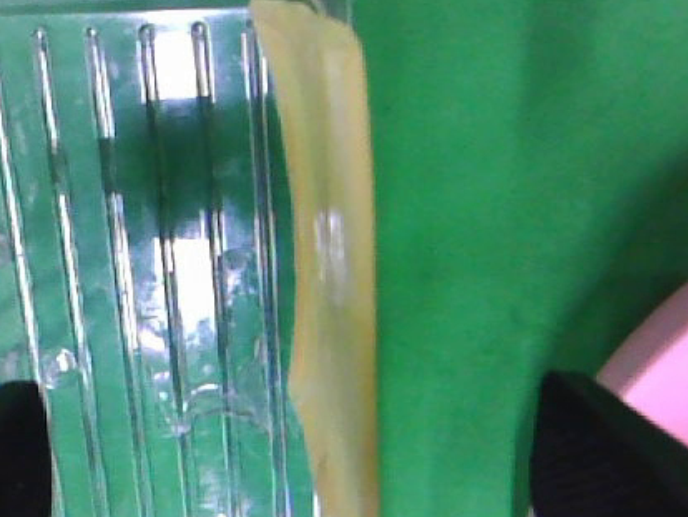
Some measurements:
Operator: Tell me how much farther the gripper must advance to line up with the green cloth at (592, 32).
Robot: About 6.6 centimetres.
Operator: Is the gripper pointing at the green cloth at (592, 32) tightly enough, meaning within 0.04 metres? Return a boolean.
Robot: False
